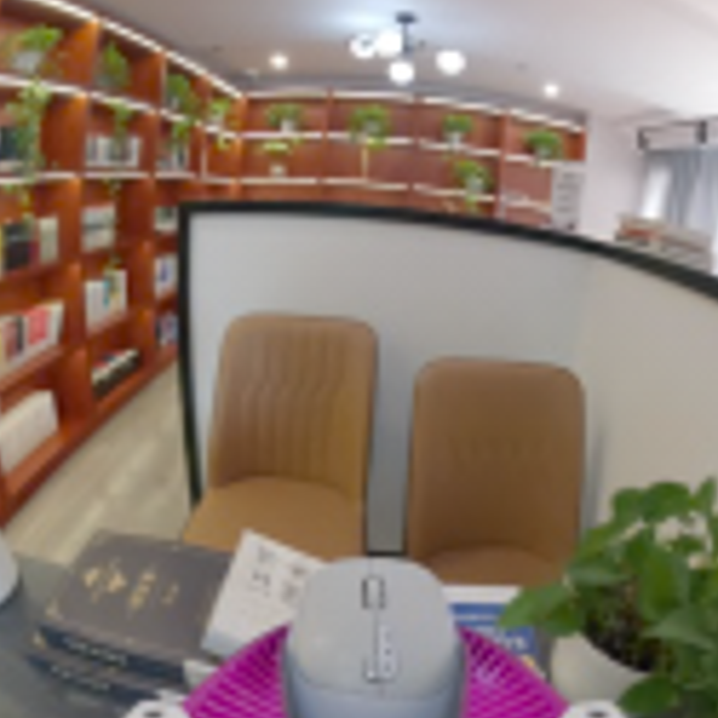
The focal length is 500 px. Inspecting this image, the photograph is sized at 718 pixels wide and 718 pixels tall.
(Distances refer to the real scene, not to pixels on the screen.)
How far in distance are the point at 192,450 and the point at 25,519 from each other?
984 mm

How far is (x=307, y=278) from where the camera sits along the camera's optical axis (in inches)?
53.21

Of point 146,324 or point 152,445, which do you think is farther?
point 146,324

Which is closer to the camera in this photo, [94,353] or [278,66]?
[94,353]

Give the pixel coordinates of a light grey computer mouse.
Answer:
[370, 686]

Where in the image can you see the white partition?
(588, 301)

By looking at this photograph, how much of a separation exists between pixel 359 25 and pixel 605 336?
260.5 centimetres

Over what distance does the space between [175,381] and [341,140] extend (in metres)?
2.557

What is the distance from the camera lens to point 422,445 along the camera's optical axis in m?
0.995

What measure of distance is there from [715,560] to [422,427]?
0.700 metres

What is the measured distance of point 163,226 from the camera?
10.932ft

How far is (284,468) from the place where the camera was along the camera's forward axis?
4.289 ft

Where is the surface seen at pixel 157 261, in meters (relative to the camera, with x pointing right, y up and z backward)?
(-1.428, 0.738, -3.366)

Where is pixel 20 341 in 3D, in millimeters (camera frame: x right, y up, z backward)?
(-1517, 138, -1884)

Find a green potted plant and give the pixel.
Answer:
(703, 600)

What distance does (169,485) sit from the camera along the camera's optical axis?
2.150 m

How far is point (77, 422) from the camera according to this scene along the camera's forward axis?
2.310m

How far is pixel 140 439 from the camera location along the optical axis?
8.189 feet

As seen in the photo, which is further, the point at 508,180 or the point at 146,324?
the point at 508,180

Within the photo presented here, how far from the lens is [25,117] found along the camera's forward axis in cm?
158.5
